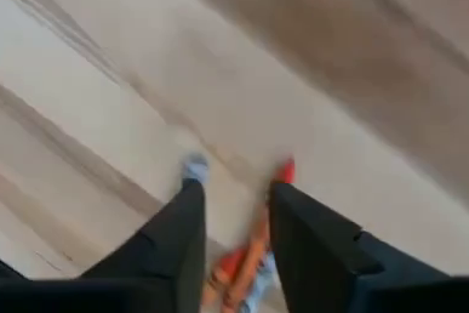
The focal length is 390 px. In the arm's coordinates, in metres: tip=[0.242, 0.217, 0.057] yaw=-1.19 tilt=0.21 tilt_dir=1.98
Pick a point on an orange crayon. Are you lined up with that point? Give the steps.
Orange crayon: pixel (249, 254)
Going straight down, the gripper lands at: (262, 117)
Offset right in the image ≈ -0.002 m
Offset up in the image ≈ -0.069 m
Image right, in the arm's axes = (cos(yaw), sin(yaw)) = (cos(-1.19), sin(-1.19)) = (0.372, -0.928)
Image up, in the arm's axes = (-sin(yaw), cos(yaw)) = (0.928, 0.372)
Move = offset right × image right + offset up × image up = -0.002 × (0.372, -0.928) + (-0.069) × (0.928, 0.372) = (-0.065, -0.024) m
Goal = tip + move = (0.242, 0.217) + (-0.065, -0.024) = (0.177, 0.193) m
Length of the move = √((-0.065)² + (-0.024)²) = 0.069 m
Lined up (within 0.02 m)? 0.069 ≥ 0.02, so no
